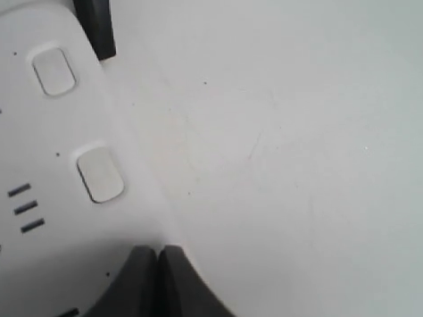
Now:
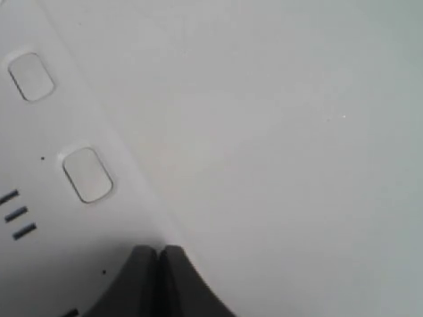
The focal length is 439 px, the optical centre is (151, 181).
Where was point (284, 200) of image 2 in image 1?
out of view
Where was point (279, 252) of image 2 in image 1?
out of view
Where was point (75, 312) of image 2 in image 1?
moved
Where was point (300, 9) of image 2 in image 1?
out of view
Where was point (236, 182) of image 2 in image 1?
out of view
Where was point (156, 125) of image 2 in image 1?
out of view
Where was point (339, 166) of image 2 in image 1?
out of view
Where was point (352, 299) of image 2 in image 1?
out of view
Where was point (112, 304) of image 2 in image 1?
on the gripper
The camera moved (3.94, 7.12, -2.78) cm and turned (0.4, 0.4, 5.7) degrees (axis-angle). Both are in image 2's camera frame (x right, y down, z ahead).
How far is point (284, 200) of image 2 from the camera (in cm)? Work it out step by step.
Same point in image 1: out of view, so can't triangulate
Depth ≈ 14.5 cm
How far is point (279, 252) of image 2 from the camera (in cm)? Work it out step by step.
Same point in image 1: out of view, so can't triangulate
Depth ≈ 14.2 cm
